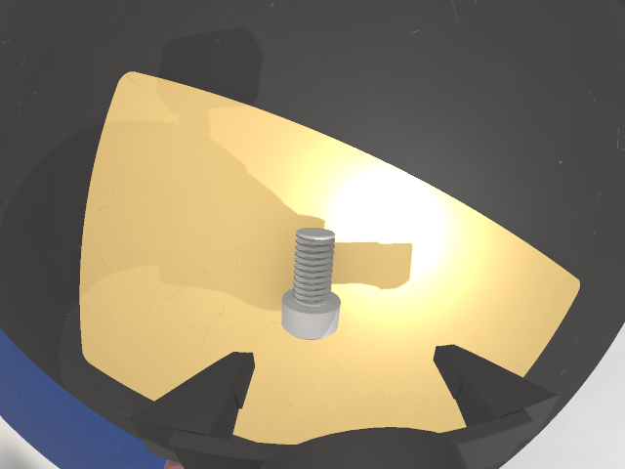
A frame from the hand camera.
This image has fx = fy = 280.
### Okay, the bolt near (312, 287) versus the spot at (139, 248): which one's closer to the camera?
The bolt near (312, 287)

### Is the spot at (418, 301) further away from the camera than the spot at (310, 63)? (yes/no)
Yes

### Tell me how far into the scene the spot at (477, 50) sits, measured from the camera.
12.6 cm

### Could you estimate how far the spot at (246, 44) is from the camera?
13.0 cm

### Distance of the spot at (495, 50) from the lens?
12.5 cm

